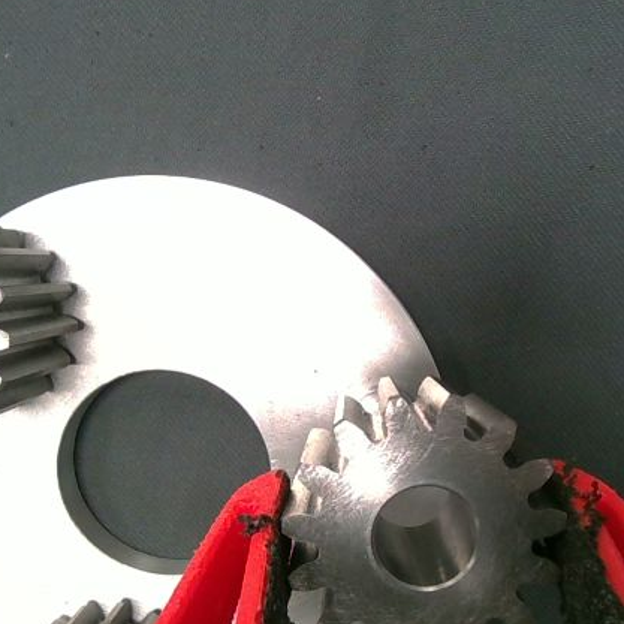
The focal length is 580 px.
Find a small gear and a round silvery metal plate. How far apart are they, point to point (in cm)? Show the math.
Small gear: at (437, 558), depth ≈ 8.6 cm
Round silvery metal plate: at (207, 282), depth ≈ 12.8 cm
Offset in the image plane ≈ 6.5 cm
Depth offset = 12.8 − 8.6 = 4.2 cm
Total distance = √(offset in the image plane² + depth offset²) = √(6.5² + 4.2²) = 7.7 cm
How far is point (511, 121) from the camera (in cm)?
13.2
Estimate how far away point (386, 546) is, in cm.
8.7
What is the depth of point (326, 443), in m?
0.093
